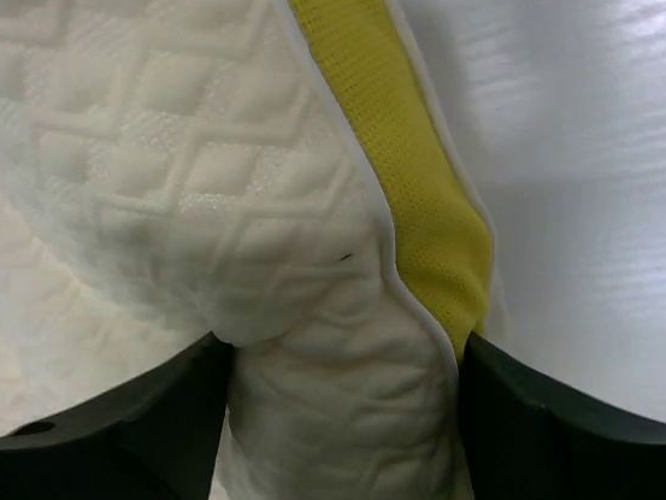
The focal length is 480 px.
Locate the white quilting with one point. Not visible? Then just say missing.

(341,431)

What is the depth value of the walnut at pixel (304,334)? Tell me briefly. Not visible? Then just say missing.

missing

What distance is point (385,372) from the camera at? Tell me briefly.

Looks like 11.3 centimetres.

